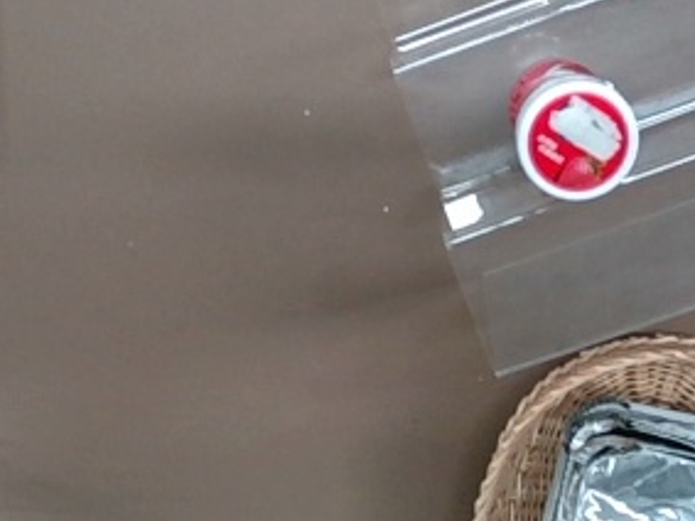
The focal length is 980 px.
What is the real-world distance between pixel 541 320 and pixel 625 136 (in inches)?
5.58

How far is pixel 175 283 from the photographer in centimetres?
63.4

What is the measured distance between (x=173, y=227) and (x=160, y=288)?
42 mm

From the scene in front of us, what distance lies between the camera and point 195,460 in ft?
2.206

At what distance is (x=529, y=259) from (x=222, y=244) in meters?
0.194

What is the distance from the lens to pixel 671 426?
0.561m

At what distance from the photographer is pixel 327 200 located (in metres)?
0.608

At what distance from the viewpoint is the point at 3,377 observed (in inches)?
26.24

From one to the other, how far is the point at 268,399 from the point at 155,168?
0.165 metres

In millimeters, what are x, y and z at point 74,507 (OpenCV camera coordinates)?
(-180, 166, 694)

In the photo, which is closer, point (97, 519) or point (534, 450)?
point (534, 450)

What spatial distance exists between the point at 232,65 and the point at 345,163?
3.44 inches

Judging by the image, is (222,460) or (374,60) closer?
(374,60)

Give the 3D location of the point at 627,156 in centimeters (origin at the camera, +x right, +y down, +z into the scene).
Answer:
(12.0, -4.5, 40.8)

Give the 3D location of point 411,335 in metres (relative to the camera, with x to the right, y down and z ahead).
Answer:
(0.042, 0.048, 0.632)

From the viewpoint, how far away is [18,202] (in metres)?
0.625

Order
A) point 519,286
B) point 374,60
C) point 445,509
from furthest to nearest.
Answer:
1. point 445,509
2. point 374,60
3. point 519,286

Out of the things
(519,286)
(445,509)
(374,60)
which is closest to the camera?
(519,286)

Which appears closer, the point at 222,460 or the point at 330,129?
the point at 330,129

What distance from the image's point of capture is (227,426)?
0.663 meters

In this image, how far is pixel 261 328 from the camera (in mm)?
638

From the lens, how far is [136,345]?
2.136ft

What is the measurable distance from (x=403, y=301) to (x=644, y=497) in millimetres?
191
